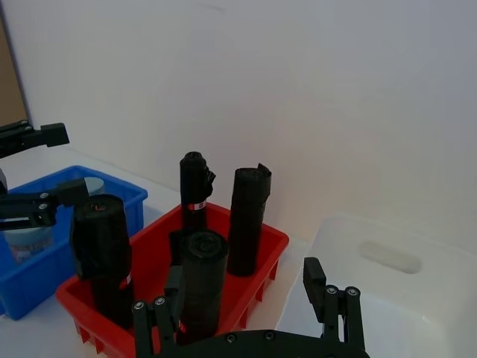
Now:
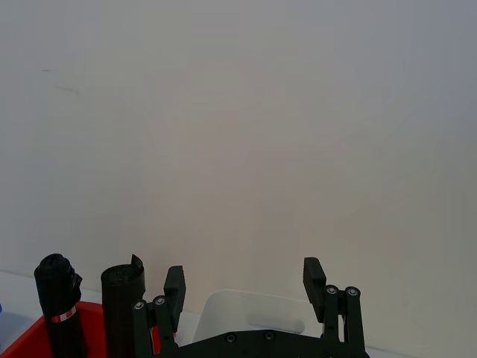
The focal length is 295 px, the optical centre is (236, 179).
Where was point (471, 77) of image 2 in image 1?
out of view
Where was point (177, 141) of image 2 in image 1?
[314, 60]
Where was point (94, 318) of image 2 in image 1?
[217, 216]
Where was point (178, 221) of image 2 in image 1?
[300, 144]
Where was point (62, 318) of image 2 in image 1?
[195, 208]
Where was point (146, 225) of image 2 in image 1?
[267, 146]
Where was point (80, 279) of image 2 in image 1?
[214, 176]
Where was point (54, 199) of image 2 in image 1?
[189, 115]
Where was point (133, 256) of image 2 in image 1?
[260, 164]
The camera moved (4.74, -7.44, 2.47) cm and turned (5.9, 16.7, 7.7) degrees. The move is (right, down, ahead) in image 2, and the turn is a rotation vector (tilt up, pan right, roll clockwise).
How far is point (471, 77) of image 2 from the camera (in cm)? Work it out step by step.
Match in image 1: out of view, so can't triangulate
Depth by eye ≈ 31.1 cm
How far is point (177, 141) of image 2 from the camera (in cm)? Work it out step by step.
Match in image 1: (314, 60)
Lens distortion: small
Corrected for the turn = (314, 60) rotated by (-5.9, -16.7, -7.7) degrees = (212, 93)
Disparity in y = 93 - 141 = -48 px
Pixels from centre = 93 - 179 = -86 px
Depth = (focal length × move down - pixels from centre × move ahead) / disparity = (295 × (-7.44) - (-86) × 2.47) / (-48) = (-2194.8 - (-212.42)) / (-48) = -1982.38 / (-48) = 41.3 cm
